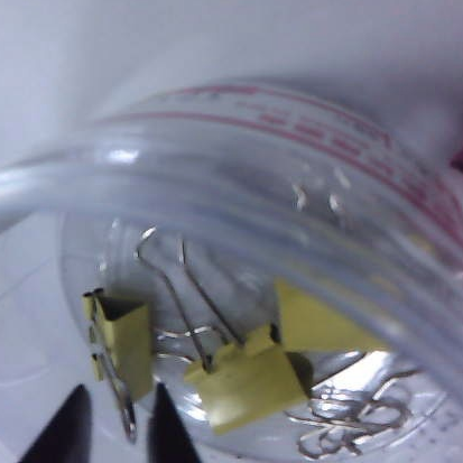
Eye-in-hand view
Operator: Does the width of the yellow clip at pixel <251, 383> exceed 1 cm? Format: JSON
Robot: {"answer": true}
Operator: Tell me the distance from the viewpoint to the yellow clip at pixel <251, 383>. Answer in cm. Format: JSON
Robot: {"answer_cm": 11.7}
